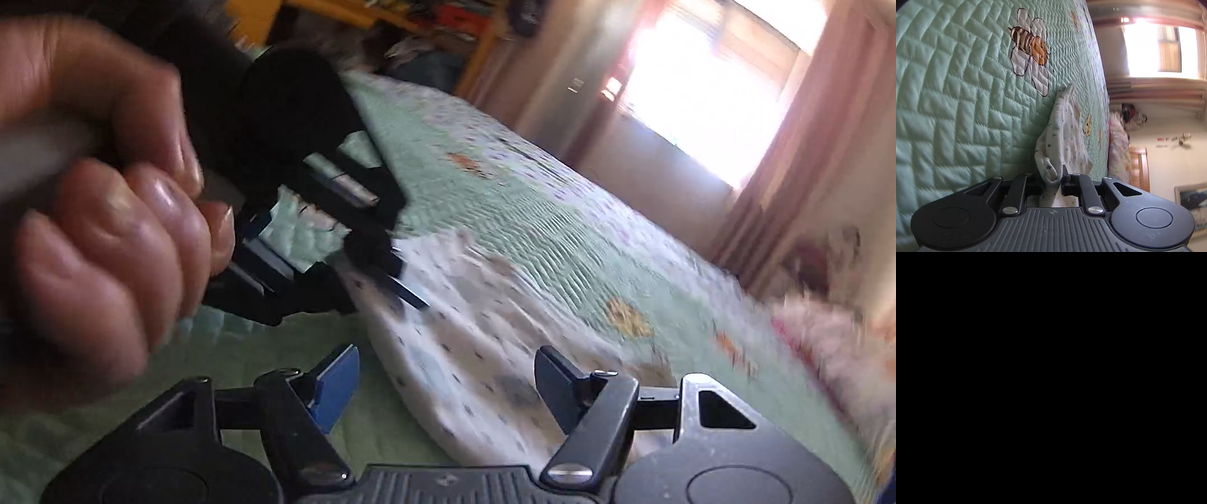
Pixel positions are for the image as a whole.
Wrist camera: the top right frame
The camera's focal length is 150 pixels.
[INFO] the embroidered bee at (1030, 42) rearward offset from the mint quilted bedspread at (954, 97) (m): 0.09
[INFO] viewer distance to the spot at (1008, 38) (m): 0.13
[INFO] the spot at (1065, 32)/the spot at (1124, 128) farther from lens: spot at (1124, 128)
